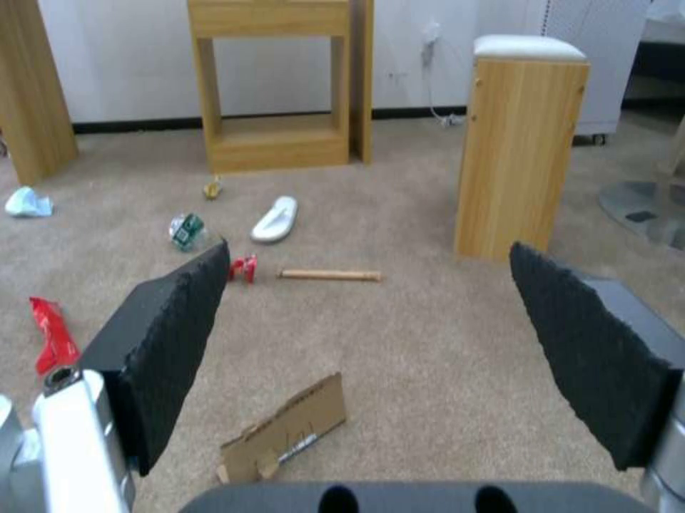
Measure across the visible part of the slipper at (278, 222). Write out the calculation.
Physical size: about 9.2 cm
Edges: (267, 213), (289, 232)
Size in pixels = sqrt((289 - 267)^2 + (232 - 213)^2) = 29 px
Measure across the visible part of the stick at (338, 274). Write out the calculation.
Physical size: about 26.1 cm
Edges: (278, 273), (381, 276)
Size in pixels = sqrt((381 - 278)^2 + (276 - 273)^2) = 103 px
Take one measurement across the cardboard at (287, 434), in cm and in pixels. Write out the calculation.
Physical size: about 6.8 cm
Edges: (273, 414), (299, 452)
Size in pixels = sqrt((299 - 273)^2 + (452 - 414)^2) = 46 px
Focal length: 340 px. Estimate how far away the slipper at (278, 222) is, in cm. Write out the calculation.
Distance from the camera = focal length * physical size / size in pixels = 340 * 9.2 / 29 = 107.9 cm
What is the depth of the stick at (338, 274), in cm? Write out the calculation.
Distance from the camera = focal length * physical size / size in pixels = 340 * 26.1 / 103 = 86.2 cm
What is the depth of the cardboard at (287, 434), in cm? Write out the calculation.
Distance from the camera = focal length * physical size / size in pixels = 340 * 6.8 / 46 = 50.3 cm
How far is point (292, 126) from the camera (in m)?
1.60
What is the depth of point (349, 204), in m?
1.20
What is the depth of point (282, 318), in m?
0.77
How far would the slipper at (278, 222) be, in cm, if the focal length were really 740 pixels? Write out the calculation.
Distance from the camera = focal length * physical size / size in pixels = 740 * 9.2 / 29 = 234.8 cm
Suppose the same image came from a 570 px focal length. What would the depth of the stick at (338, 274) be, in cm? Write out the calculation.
Distance from the camera = focal length * physical size / size in pixels = 570 * 26.1 / 103 = 144.4 cm
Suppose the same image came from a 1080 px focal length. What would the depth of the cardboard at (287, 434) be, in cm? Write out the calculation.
Distance from the camera = focal length * physical size / size in pixels = 1080 * 6.8 / 46 = 159.7 cm
